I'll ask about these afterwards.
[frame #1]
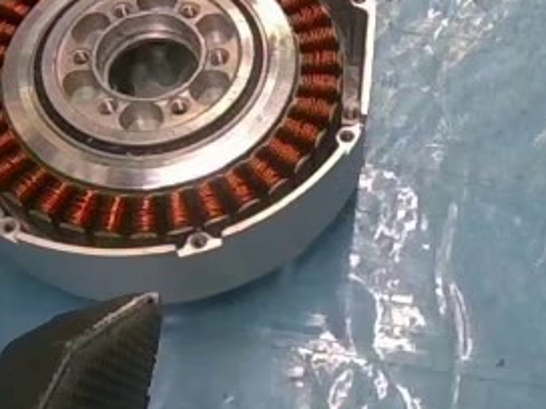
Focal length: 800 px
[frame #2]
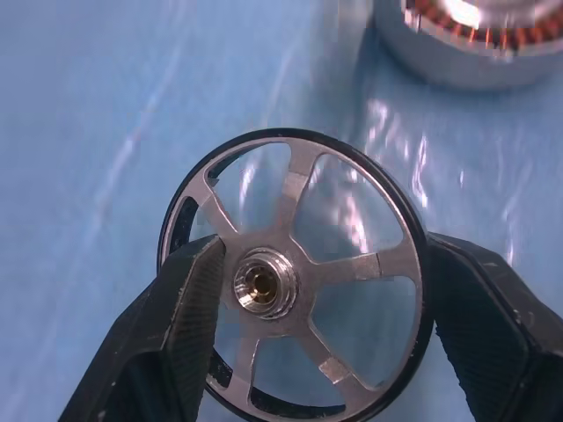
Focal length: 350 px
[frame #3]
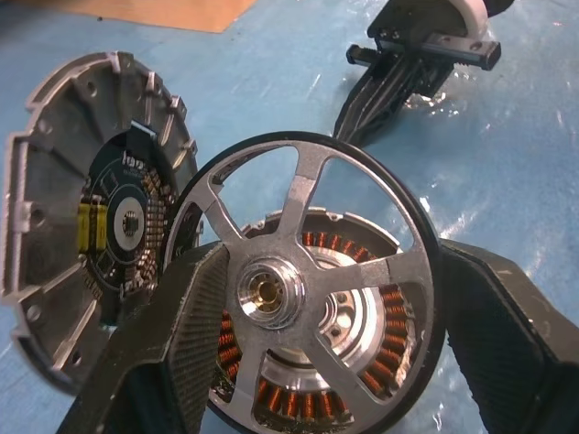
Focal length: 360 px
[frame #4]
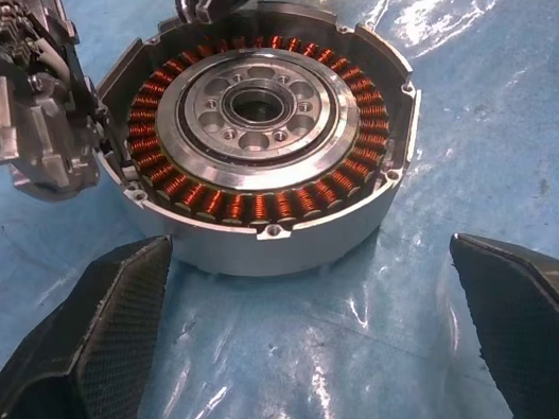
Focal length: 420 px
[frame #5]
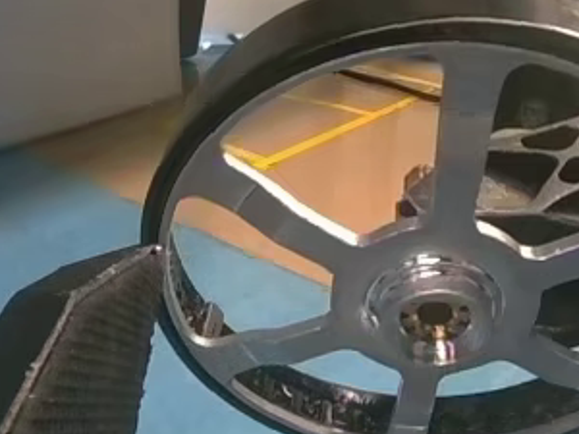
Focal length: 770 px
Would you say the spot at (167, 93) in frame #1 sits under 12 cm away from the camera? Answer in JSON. {"result": false}
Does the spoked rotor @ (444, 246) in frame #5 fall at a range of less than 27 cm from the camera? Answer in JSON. {"result": true}
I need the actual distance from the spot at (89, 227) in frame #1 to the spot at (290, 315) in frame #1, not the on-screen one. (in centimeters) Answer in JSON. {"result_cm": 4.5}
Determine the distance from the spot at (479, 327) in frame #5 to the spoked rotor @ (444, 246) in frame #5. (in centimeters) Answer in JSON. {"result_cm": 1.3}
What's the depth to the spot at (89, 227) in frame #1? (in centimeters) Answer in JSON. {"result_cm": 14.7}
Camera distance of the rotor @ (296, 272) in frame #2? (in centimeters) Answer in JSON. {"result_cm": 9.5}
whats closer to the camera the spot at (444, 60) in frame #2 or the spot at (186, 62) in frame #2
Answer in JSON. {"result": "spot at (444, 60) in frame #2"}
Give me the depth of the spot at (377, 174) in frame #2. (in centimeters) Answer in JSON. {"result_cm": 8.6}
